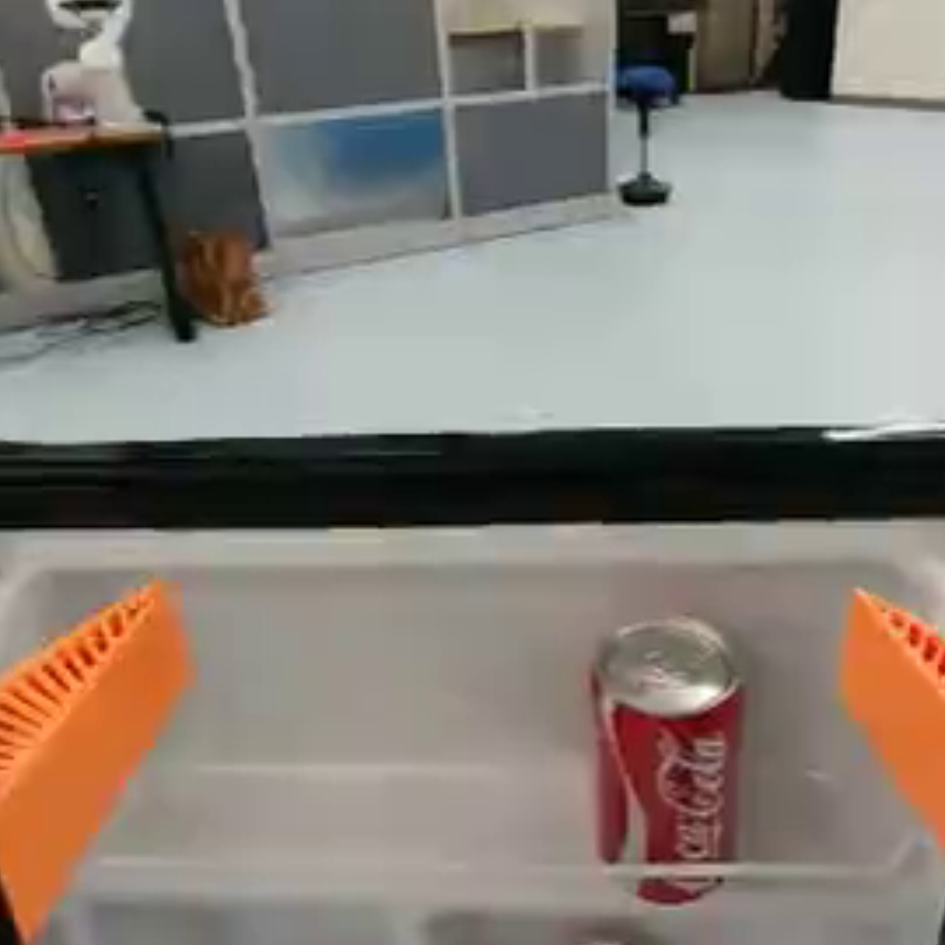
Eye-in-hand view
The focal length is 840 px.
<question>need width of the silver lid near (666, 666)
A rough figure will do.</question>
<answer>3 cm</answer>
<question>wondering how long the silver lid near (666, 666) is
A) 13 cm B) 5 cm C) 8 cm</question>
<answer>B)</answer>
